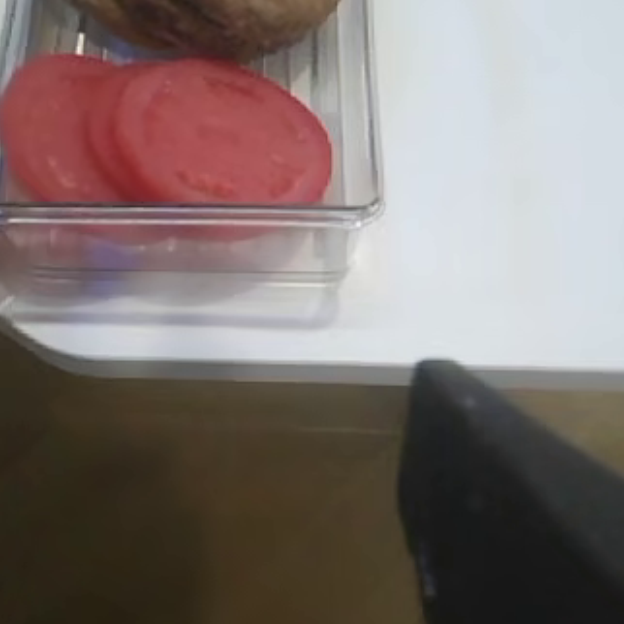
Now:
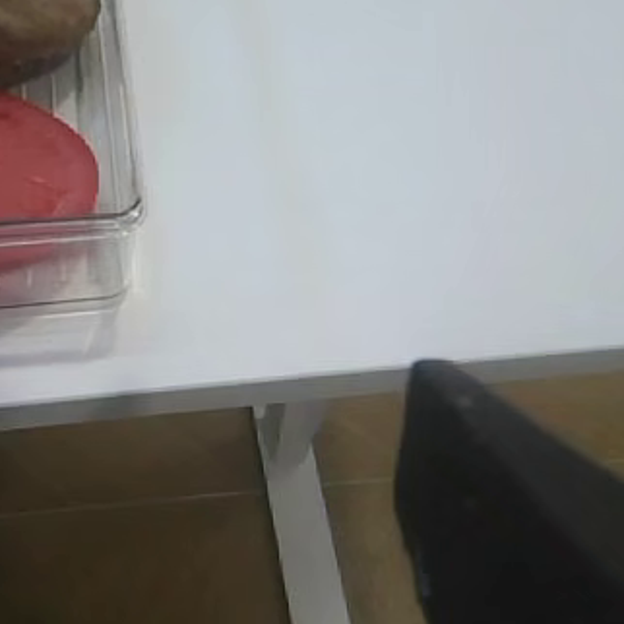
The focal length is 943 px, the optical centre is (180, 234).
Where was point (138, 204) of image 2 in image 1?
[377, 199]
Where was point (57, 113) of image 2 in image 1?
[293, 89]
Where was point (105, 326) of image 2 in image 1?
[328, 299]
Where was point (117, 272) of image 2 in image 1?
[342, 250]
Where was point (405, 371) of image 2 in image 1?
[616, 375]
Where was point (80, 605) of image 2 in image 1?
[235, 513]
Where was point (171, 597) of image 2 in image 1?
[322, 519]
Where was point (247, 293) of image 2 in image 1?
[463, 282]
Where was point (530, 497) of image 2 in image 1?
on the gripper
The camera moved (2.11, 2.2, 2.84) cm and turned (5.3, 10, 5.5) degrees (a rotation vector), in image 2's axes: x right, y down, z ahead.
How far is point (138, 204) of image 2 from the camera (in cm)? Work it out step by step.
Match in image 1: (377, 199)
Lens distortion: small
With the camera's turn undone = (377, 199) rotated by (-5.3, -10, -5.5) degrees = (210, 276)
Parallax in x = 210 - 138 = 72 px
Pixels from centre = 210 - 180 = 30 px
Depth = (focal length * move right - pixels from centre * move ahead) / parallax = (943 * 2.11 - 30 * 2.84) / 72 = (1989.73 - 85.2) / 72 = 1904.53 / 72 = 26.5 cm
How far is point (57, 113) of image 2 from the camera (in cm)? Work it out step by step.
Match in image 1: (293, 89)
Lens distortion: small
With the camera's turn undone = (293, 89) rotated by (-5.3, -10, -5.5) degrees = (118, 176)
Parallax in y = 176 - 113 = 63 px
Pixels from centre = 176 - 234 = -58 px
Depth = (focal length * move down - pixels from centre * move ahead) / parallax = (943 * 2.2 - (-58) * 2.84) / 63 = (2074.6 - (-164.72)) / 63 = 2239.32 / 63 = 35.5 cm
